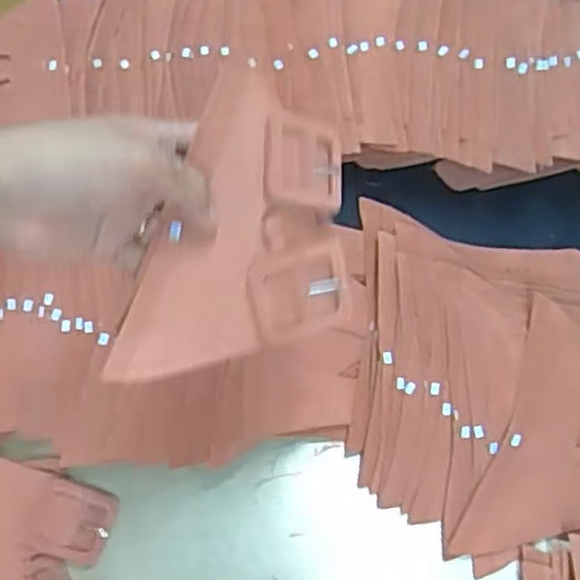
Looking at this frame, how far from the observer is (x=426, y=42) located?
57.7cm

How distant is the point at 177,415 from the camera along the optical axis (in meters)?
0.53

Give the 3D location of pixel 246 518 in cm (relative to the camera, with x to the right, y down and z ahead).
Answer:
(-3.0, 15.9, 55.4)

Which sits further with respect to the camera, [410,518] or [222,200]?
[410,518]

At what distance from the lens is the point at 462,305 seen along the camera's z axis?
526 millimetres

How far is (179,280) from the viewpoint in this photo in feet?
1.29

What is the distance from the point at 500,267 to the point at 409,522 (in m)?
0.19

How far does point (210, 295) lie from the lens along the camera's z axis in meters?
0.40

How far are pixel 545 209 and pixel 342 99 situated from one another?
0.17 m

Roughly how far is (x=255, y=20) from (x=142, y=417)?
0.32 metres

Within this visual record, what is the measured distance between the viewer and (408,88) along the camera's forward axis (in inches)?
22.39

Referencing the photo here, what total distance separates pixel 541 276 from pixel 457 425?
124mm

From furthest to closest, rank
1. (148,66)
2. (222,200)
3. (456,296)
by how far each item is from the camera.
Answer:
(148,66)
(456,296)
(222,200)

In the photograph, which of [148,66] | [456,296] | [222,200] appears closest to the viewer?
[222,200]

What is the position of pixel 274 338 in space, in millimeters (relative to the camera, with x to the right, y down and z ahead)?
(-8, 25, 405)

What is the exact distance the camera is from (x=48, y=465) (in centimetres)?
55.3

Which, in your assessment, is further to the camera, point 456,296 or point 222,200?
point 456,296

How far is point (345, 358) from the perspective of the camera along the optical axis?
21.82 inches

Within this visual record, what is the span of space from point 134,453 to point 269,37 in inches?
12.88

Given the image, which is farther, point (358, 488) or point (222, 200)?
point (358, 488)

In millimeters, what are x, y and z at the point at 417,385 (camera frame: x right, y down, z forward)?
(87, 65, 537)

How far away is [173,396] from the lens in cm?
52.8

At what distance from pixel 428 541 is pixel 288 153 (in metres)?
0.30
